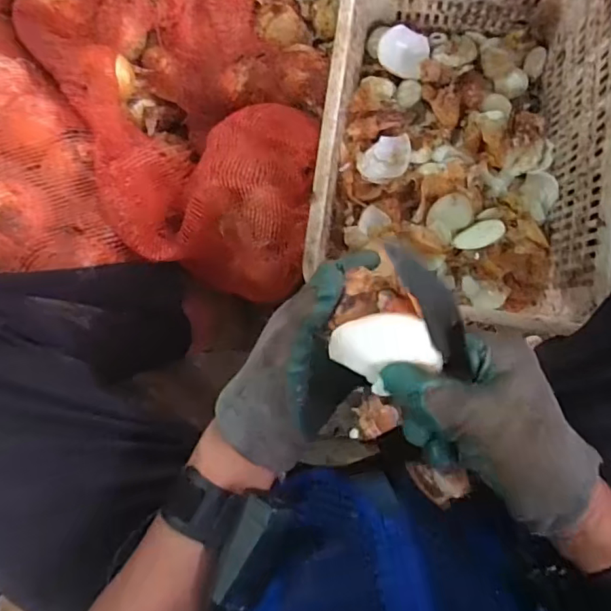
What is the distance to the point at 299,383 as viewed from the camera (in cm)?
38.7

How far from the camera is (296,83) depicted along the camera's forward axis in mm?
747

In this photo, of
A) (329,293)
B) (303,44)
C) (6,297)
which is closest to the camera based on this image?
(329,293)

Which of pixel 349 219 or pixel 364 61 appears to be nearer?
pixel 349 219

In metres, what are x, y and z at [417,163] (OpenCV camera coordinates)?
(0.170, -0.216, 0.720)

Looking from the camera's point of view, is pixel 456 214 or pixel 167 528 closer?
pixel 167 528

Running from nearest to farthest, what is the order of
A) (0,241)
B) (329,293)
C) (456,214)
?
(329,293) → (0,241) → (456,214)

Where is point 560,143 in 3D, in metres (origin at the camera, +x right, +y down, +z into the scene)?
(0.388, -0.246, 0.704)

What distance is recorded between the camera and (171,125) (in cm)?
81.8

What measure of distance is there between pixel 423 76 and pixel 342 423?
588mm

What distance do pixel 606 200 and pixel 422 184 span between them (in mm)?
233

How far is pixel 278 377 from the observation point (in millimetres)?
379

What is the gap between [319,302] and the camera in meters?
0.37

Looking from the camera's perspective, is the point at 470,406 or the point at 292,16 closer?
the point at 470,406

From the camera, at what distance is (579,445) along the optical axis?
1.071 feet

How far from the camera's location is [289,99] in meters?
0.76

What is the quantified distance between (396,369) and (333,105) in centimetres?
36.4

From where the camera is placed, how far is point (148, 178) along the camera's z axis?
641mm

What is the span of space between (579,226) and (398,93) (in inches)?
14.79

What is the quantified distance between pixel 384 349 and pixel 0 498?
34.3cm

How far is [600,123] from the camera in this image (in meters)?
0.58

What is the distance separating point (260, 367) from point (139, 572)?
155 mm

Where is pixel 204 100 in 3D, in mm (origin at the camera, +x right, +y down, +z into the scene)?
(-160, -334, 785)
